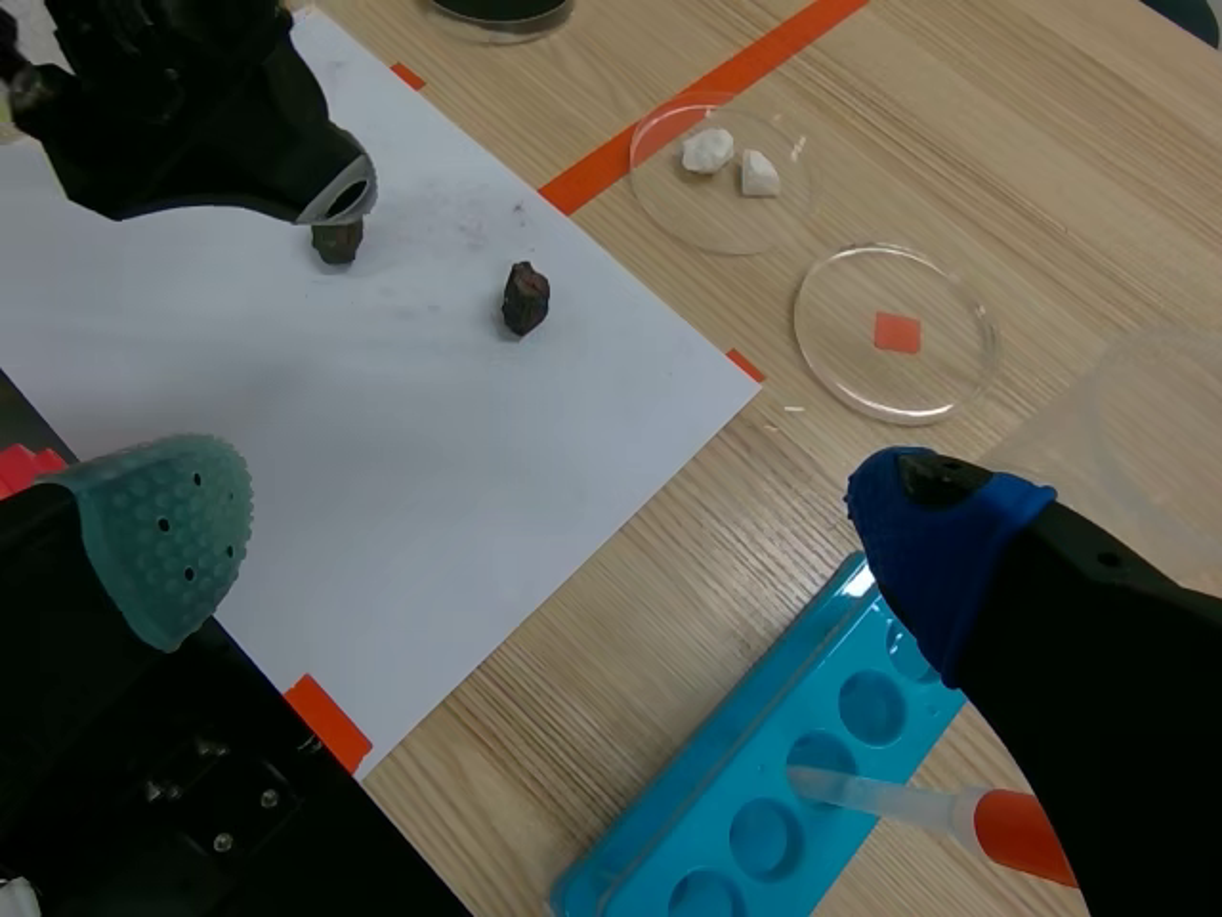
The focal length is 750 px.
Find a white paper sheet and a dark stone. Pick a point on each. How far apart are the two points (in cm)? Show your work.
White paper sheet: pixel (443, 467), depth ≈ 29.0 cm
Dark stone: pixel (527, 291), depth ≈ 30.1 cm
Gap in the image plane ≈ 7.7 cm
Depth gap = 30.1 - 29.0 = 1.1 cm
Straight-line distance = √(gap in the image plane² + depth gap²) = √(7.7² + 1.1²) = 7.8 cm
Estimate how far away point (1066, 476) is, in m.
0.322
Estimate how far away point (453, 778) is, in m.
0.249
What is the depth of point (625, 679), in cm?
26.9
